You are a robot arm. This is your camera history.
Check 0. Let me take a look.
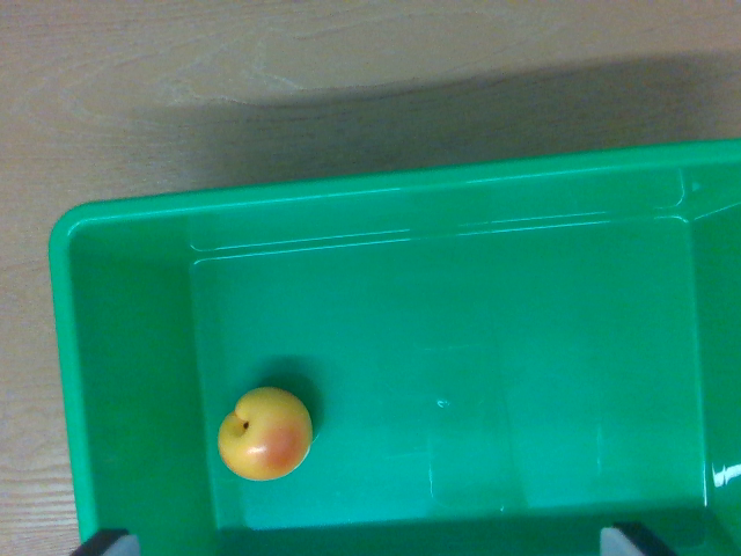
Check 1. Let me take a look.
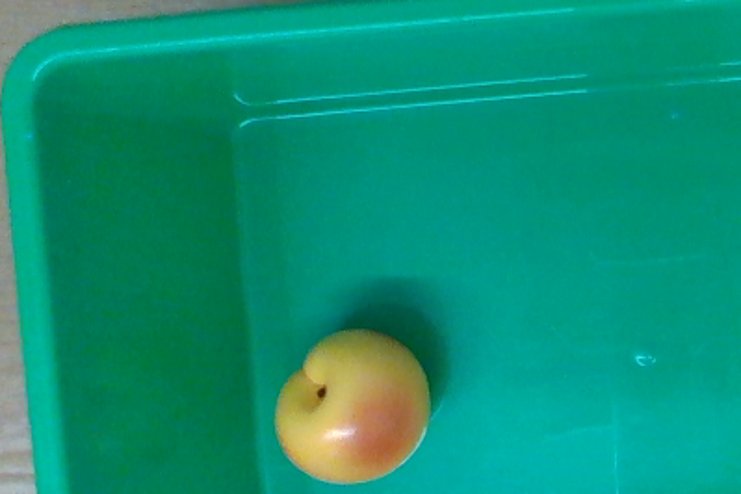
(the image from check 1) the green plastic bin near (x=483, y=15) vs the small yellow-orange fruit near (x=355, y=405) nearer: The green plastic bin.
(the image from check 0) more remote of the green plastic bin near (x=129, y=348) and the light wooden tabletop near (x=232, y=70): The light wooden tabletop.
